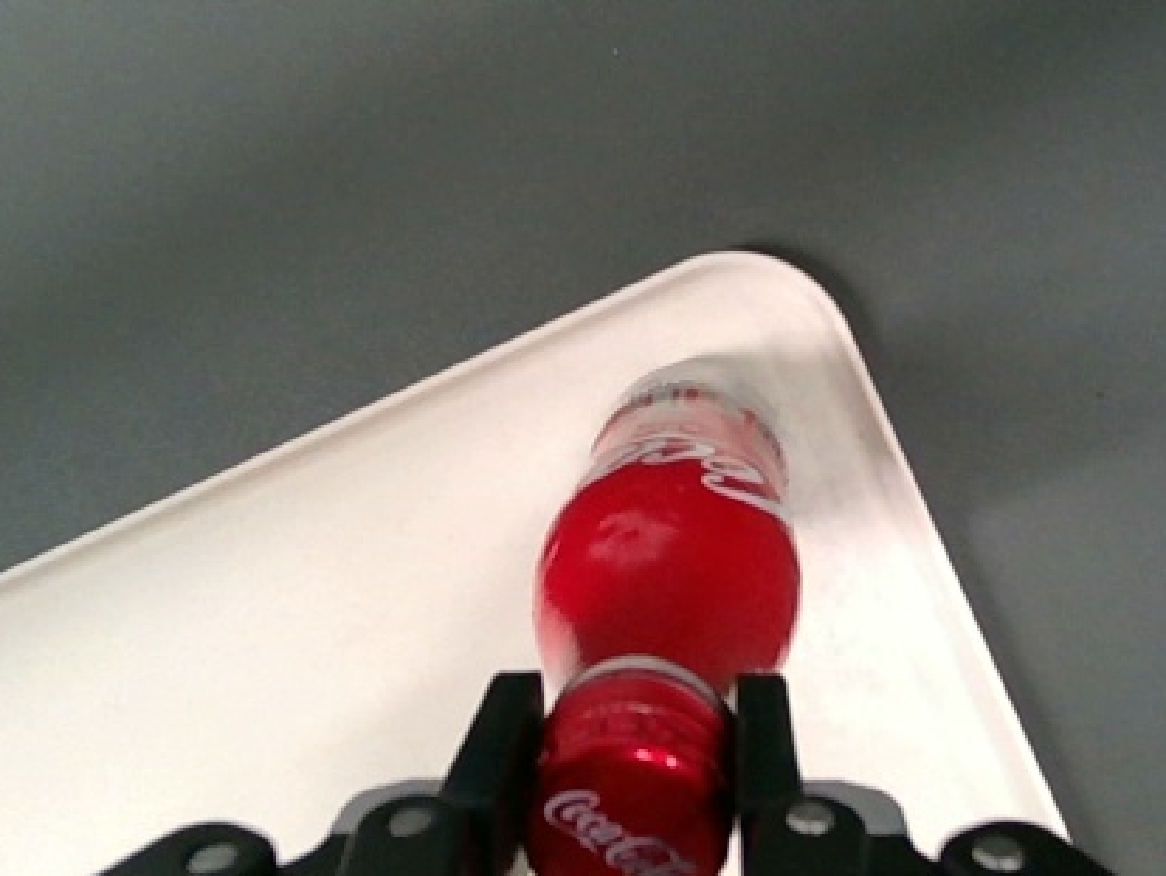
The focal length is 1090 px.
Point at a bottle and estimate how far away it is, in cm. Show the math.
Position in the image: (668, 559)
Opposite edges: (540, 637), (785, 649)
Apparent size = √((785 - 540)² + (649 - 637)²) = 245 px
True size ≈ 3.9 cm
Distance from the camera = focal length · true size / apparent size = 1090 · 3.9 / 245 = 17.4 cm
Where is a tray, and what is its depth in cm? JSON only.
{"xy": [268, 646], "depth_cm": 33.3}
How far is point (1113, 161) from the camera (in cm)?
29.4
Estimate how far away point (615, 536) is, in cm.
17.4
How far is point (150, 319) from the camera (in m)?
0.326
